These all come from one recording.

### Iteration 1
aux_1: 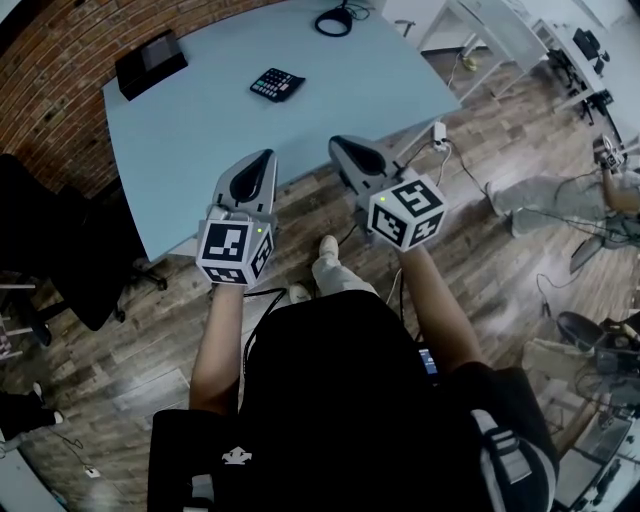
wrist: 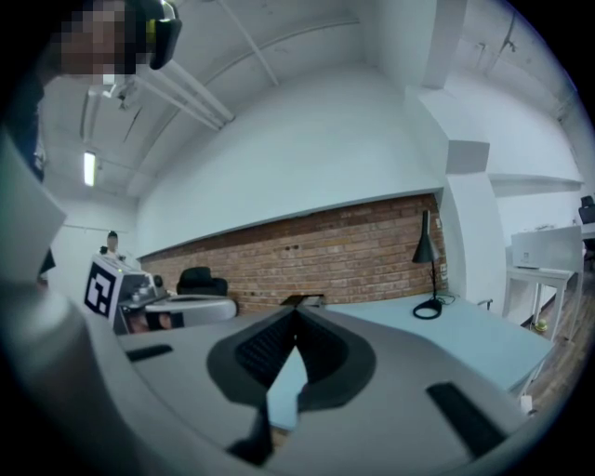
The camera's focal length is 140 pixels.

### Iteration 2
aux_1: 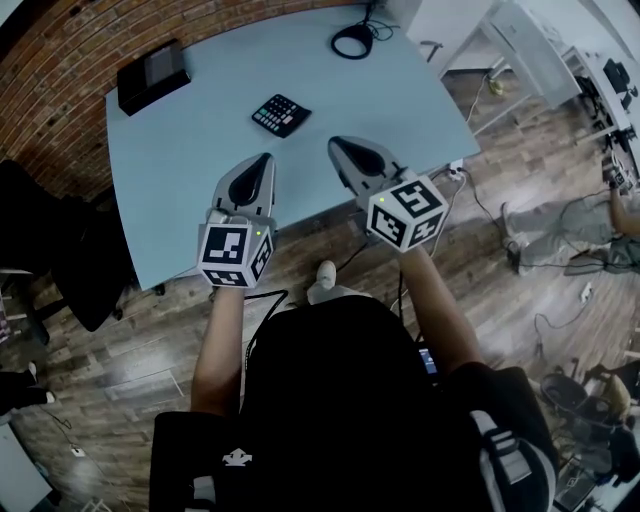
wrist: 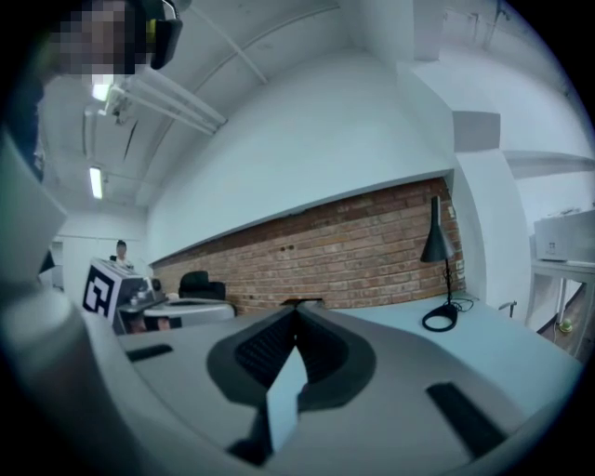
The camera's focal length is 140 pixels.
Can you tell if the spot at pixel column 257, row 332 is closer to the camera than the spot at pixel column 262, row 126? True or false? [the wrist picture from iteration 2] true
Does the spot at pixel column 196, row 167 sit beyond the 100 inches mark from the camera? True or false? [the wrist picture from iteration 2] false
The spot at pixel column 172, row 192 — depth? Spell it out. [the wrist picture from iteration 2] sixty-eight inches
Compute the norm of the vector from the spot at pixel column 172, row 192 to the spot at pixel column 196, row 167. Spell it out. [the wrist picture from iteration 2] thirty-three inches
